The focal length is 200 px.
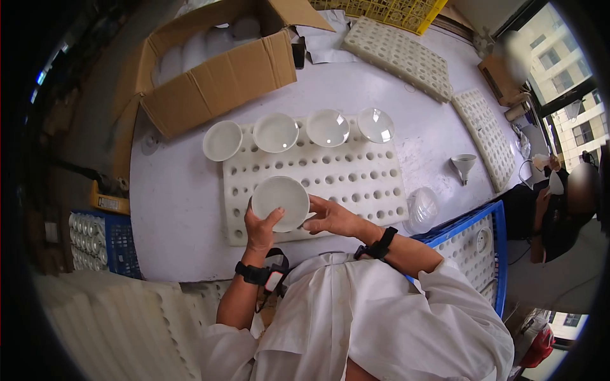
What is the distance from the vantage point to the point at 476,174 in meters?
0.683

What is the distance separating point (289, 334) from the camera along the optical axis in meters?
0.201

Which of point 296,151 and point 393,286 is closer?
point 393,286

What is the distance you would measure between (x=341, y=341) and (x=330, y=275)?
0.149 meters

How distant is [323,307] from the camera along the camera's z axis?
24.5 centimetres

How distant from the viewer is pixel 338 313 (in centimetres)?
23.0

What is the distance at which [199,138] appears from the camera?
576mm

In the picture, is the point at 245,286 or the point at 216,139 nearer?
the point at 245,286

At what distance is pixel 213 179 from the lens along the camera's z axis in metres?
0.563

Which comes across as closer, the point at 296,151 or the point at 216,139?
the point at 216,139

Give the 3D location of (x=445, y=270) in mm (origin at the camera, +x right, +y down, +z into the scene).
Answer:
(229, 143, 268)

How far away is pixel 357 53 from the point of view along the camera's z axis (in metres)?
0.677

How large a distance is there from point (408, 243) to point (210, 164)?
0.603 meters

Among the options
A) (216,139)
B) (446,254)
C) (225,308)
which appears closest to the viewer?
(225,308)

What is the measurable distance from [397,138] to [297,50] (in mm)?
537

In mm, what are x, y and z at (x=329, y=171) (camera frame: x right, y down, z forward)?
(40, -54, 571)

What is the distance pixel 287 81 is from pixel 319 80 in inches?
6.38

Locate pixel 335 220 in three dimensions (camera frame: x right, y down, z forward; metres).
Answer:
(0.038, 0.059, 0.380)

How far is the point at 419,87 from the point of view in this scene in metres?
0.707

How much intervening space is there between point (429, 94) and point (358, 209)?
2.163ft

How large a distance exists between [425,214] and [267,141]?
57.4 cm

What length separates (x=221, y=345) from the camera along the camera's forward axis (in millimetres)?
213

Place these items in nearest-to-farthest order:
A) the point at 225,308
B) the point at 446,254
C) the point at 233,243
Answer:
1. the point at 225,308
2. the point at 233,243
3. the point at 446,254
